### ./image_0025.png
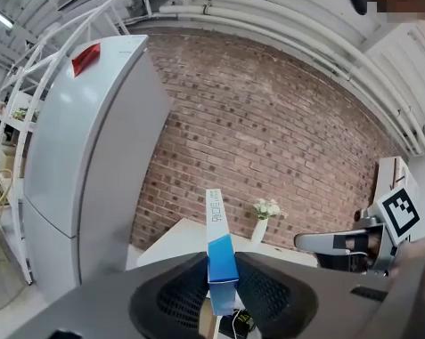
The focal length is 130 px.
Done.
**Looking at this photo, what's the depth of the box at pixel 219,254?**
10.4 centimetres

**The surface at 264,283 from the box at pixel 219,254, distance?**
4.9 centimetres

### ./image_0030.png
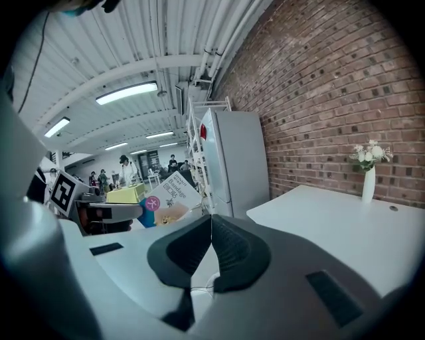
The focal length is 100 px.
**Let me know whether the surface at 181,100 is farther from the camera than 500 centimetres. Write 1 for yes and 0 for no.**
0

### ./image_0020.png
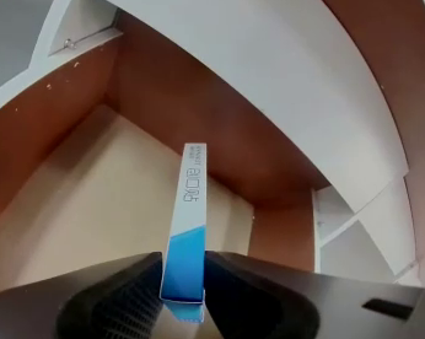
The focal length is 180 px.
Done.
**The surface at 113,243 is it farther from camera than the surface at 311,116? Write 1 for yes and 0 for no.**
1

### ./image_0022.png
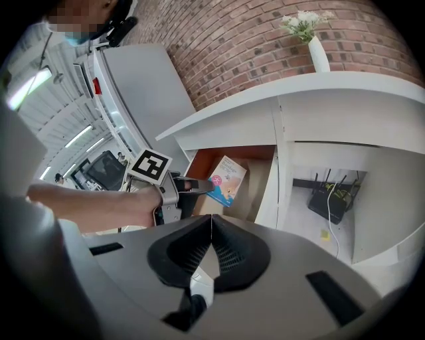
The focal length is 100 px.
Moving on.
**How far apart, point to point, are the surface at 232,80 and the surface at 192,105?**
38.7 centimetres

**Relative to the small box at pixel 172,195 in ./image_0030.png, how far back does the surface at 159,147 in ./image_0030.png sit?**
379.5 centimetres

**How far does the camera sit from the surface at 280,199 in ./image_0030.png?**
61.5 centimetres

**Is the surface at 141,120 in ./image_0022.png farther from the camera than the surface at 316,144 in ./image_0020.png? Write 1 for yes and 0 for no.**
1

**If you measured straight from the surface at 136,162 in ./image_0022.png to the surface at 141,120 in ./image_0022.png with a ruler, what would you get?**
53.5 centimetres

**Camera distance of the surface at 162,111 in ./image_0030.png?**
294.3 centimetres

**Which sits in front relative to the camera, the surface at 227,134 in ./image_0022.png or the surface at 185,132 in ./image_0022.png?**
the surface at 227,134 in ./image_0022.png

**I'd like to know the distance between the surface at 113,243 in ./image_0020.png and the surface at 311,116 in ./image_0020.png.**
20.3 centimetres

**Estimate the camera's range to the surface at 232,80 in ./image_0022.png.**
53.6 centimetres

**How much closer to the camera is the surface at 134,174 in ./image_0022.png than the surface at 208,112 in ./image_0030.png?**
67.4 centimetres

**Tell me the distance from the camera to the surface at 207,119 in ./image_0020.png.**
19.9 centimetres

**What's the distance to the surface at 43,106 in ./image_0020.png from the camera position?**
9.4 centimetres

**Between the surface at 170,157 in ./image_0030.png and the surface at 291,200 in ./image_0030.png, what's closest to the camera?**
the surface at 291,200 in ./image_0030.png

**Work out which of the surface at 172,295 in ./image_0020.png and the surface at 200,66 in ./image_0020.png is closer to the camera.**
the surface at 172,295 in ./image_0020.png

